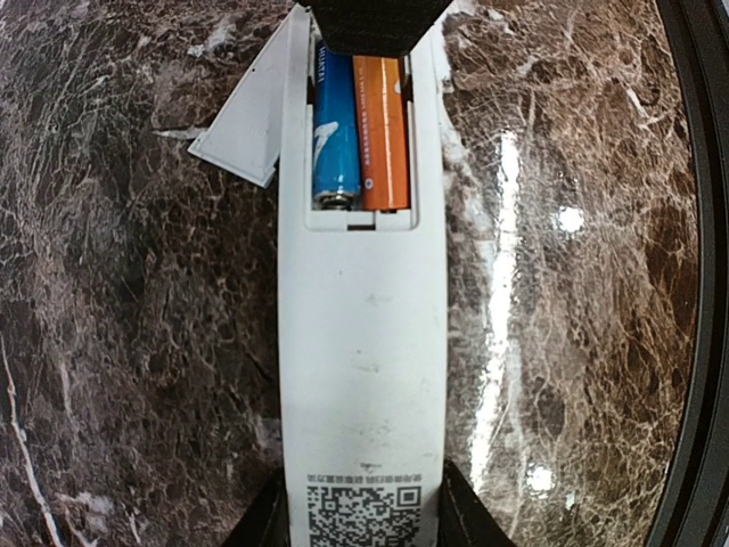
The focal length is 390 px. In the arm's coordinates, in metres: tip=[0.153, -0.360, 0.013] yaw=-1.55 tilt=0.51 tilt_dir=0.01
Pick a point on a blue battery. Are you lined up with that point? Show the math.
Blue battery: at (337, 187)
Spot straight below the gripper: (364, 476)
Error right in the picture ≈ -0.005 m
Error up in the picture ≈ 0.071 m
Picture right, in the arm's axes = (cos(yaw), sin(yaw)) = (cos(-1.55), sin(-1.55)) = (0.021, -1.000)
Picture up, in the arm's axes = (-sin(yaw), cos(yaw)) = (1.000, 0.021)
Move = error right * picture right + error up * picture up = -0.005 * (0.021, -1.000) + 0.071 * (1.000, 0.021) = (0.071, 0.006) m
Goal = tip + move = (0.153, -0.360) + (0.071, 0.006) = (0.224, -0.354) m
Distance to move = sqrt(0.071^2 + 0.006^2) = 0.071 m
Lined up (within 0.02 m)? 0.071 >= 0.02, so no
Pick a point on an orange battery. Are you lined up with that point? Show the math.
Orange battery: at (381, 116)
Spot straight below the gripper: (364, 476)
Error right in the picture ≈ 0.005 m
Error up in the picture ≈ 0.087 m
Picture right, in the arm's axes = (cos(yaw), sin(yaw)) = (cos(-1.55), sin(-1.55)) = (0.021, -1.000)
Picture up, in the arm's axes = (-sin(yaw), cos(yaw)) = (1.000, 0.021)
Move = error right * picture right + error up * picture up = 0.005 * (0.021, -1.000) + 0.087 * (1.000, 0.021) = (0.087, -0.003) m
Goal = tip + move = (0.153, -0.360) + (0.087, -0.003) = (0.240, -0.363) m
Distance to move = sqrt(0.087^2 + (-0.003)^2) = 0.087 m
Lined up (within 0.02 m)? 0.087 >= 0.02, so no
